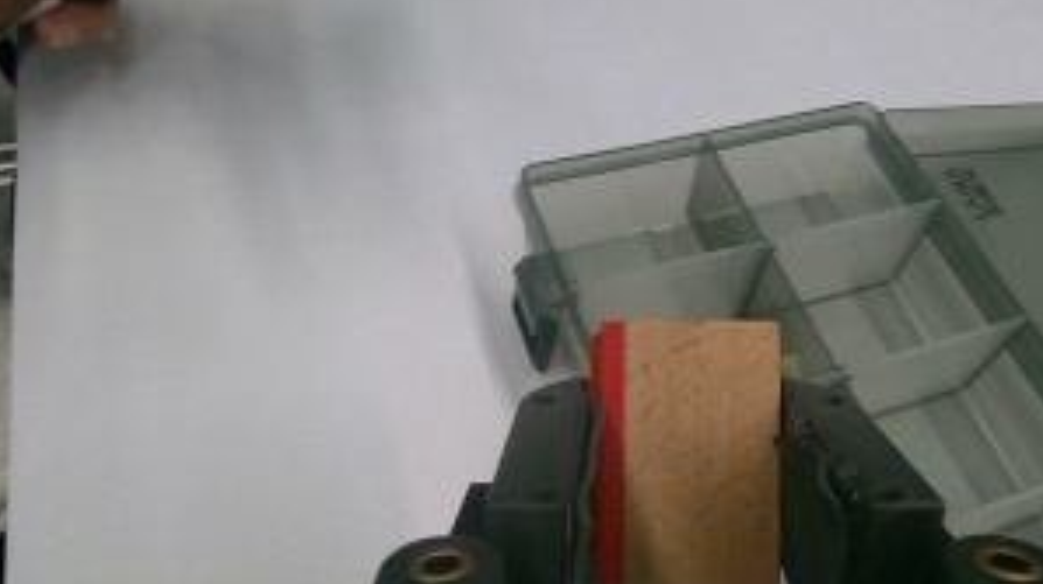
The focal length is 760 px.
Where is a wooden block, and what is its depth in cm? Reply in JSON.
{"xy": [691, 452], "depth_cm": 8.2}
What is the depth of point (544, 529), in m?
0.07
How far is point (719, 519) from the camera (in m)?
0.08
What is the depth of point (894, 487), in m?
0.07
